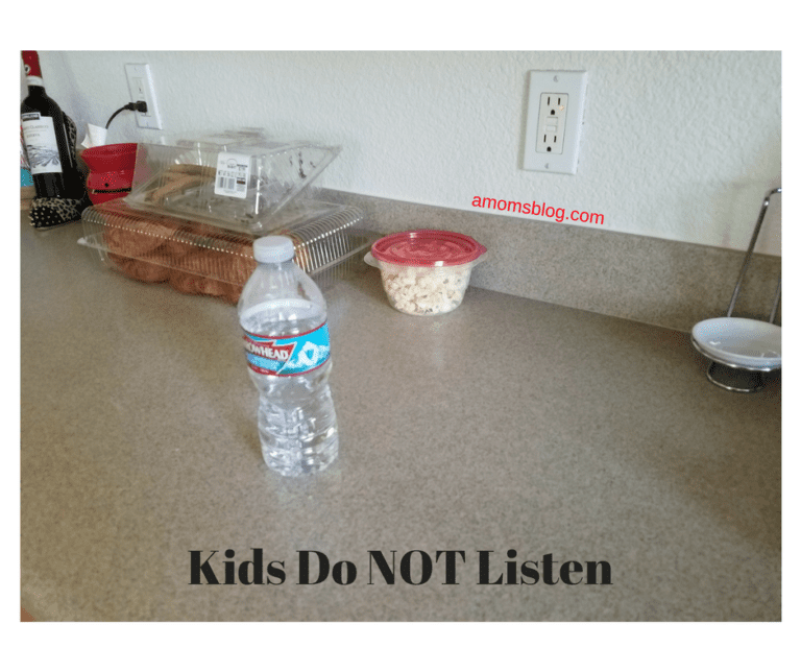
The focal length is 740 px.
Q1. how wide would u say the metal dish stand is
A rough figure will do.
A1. Roughly 0.08 meters.

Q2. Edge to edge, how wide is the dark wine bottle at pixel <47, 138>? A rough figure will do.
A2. Roughly 0.07 meters.

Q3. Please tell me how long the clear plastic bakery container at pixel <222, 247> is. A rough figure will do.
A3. Roughly 0.38 meters.

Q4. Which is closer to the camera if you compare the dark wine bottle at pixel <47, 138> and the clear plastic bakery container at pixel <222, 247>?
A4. The clear plastic bakery container.

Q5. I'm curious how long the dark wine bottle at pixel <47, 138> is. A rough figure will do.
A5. Roughly 0.23 meters.

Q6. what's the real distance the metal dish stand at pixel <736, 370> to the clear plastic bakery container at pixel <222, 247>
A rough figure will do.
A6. Roughly 0.60 meters.

